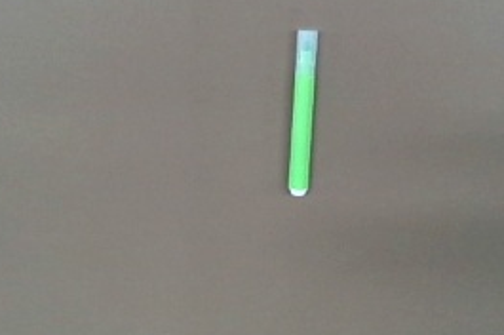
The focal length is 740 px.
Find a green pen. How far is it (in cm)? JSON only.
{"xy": [307, 39], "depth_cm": 57.5}
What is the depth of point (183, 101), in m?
0.59
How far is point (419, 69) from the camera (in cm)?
58.2
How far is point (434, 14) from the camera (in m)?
0.57
